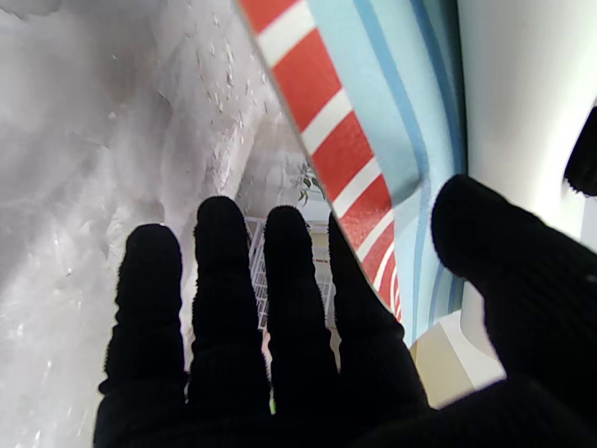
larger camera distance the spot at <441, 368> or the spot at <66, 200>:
the spot at <441, 368>
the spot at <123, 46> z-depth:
168 mm
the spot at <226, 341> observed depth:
103 mm
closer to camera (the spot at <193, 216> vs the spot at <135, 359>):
the spot at <135, 359>
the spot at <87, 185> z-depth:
162 mm
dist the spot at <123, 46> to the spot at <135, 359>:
145 mm
